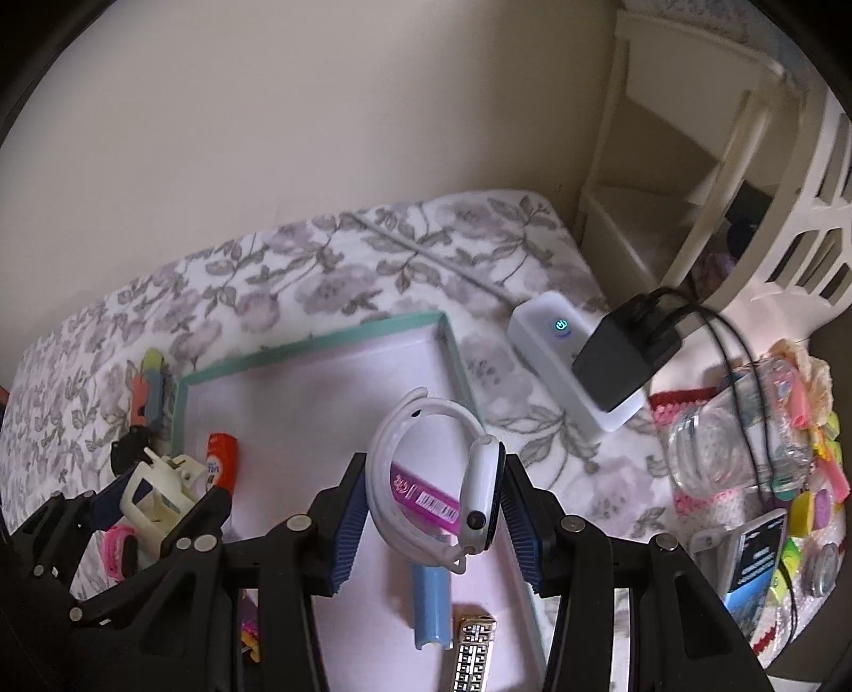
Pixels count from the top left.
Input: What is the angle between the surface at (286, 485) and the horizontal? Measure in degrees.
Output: 0
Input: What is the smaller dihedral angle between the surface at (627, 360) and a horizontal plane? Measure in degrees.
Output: 89
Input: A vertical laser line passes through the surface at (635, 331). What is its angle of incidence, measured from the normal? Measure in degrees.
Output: 15
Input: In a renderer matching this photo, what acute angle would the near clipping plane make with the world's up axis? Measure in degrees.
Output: 58
